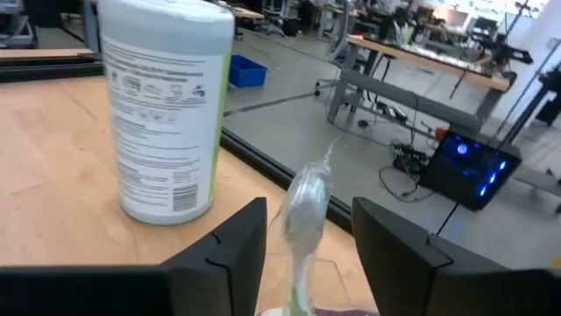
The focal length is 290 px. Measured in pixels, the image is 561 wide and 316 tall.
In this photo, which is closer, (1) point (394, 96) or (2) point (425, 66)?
(2) point (425, 66)

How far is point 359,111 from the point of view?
3217 mm

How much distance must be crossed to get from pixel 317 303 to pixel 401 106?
2780 millimetres

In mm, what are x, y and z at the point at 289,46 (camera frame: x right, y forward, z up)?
(155, 5197, 2082)

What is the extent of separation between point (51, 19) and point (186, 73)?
366.4 centimetres

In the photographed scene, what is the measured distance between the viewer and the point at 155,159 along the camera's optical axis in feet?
0.85

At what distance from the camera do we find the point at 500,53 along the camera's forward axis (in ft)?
8.25

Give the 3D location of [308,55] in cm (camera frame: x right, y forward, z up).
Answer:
(46.2, 486.7, 178.2)

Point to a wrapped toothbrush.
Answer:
[306,197]

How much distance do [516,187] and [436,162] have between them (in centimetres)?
101.8

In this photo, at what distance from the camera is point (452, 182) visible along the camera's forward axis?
6.750 feet

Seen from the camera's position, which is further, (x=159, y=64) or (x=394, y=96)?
(x=394, y=96)

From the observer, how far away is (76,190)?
0.32m

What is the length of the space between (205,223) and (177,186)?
64 millimetres

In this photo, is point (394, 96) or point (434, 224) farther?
point (394, 96)

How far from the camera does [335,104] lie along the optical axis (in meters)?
2.77

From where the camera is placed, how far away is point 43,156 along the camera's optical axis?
35.6 centimetres

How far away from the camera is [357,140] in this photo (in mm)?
2623
